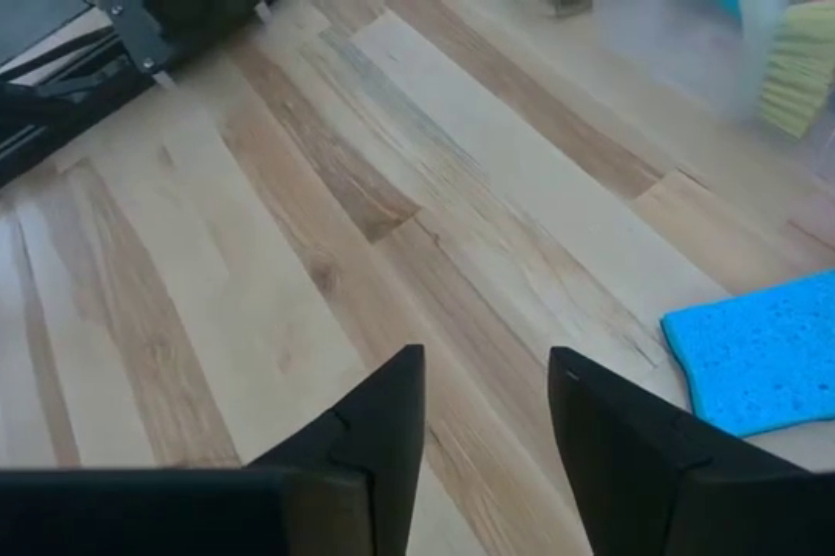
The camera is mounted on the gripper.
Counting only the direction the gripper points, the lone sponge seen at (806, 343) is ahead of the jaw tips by 0.105 m.
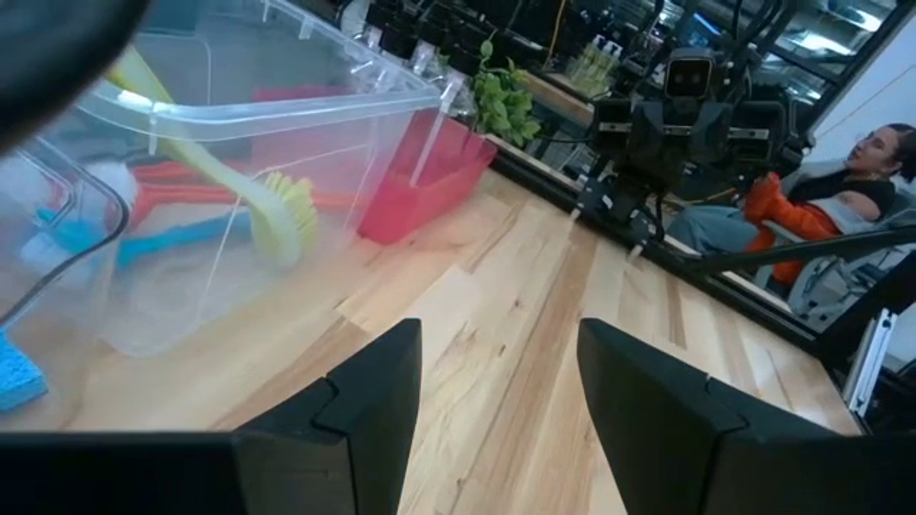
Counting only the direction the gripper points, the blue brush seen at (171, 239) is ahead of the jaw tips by 0.118 m.
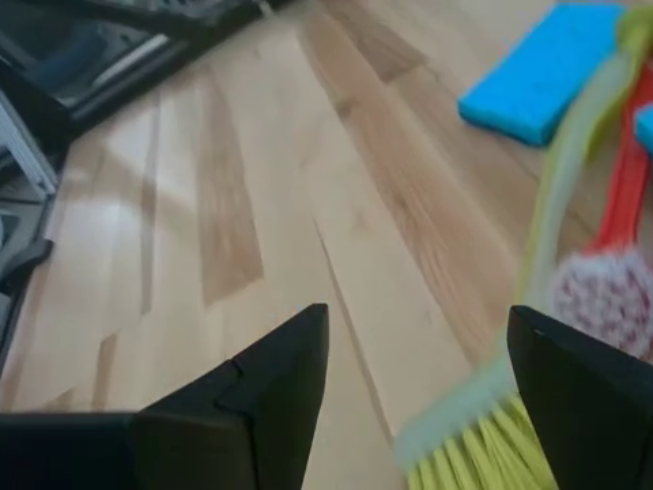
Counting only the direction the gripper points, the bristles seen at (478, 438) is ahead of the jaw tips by 0.021 m.
